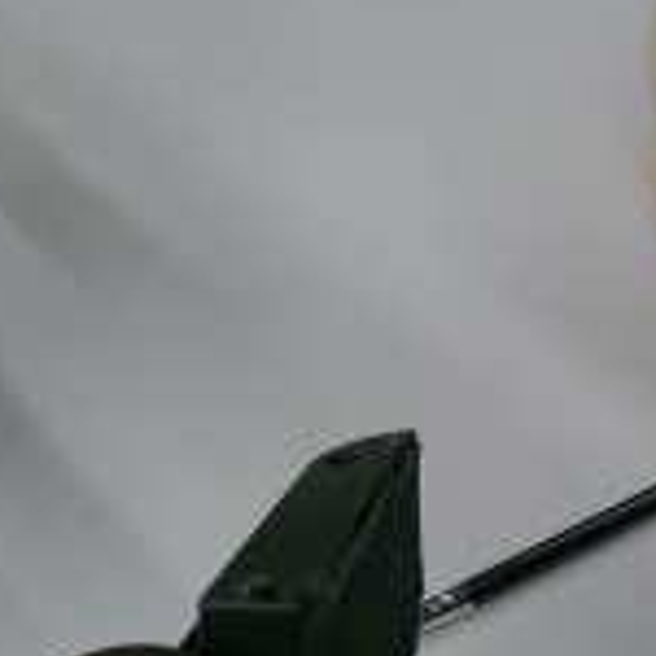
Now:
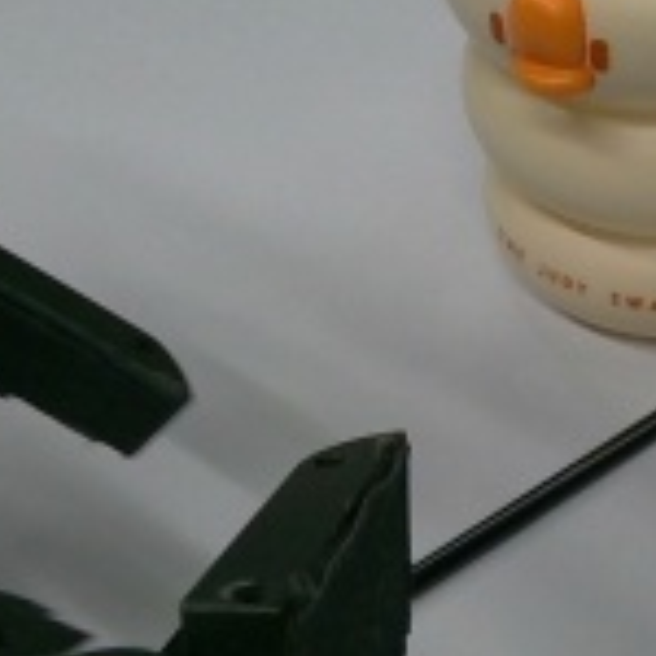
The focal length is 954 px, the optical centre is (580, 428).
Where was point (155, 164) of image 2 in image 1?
[320, 85]
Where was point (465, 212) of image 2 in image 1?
[627, 170]
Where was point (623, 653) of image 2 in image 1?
out of view
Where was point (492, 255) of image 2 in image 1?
[650, 220]
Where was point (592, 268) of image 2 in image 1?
out of view
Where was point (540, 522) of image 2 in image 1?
out of view
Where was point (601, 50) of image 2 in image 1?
out of view
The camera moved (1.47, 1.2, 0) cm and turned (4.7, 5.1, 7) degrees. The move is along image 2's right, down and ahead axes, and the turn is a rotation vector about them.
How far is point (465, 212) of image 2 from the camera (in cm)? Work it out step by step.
In image 1: (627, 170)
Lens distortion: small
Corrected for the turn = (627, 170) rotated by (-4.7, -5.1, -7) degrees = (516, 253)
Parallax in x = 516 − 465 = 51 px
Pixels from centre = 516 − 580 = -64 px
Depth = (focal length × move right − pixels from centre × move ahead) / parallax = (954 × 1.47 − (-64) × 0) / 51 = (1402.38 − 0) / 51 = 1402.38 / 51 = 27.5 cm
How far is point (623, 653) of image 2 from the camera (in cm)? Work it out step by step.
In image 1: out of view, so can't triangulate
Depth ≈ 19.0 cm
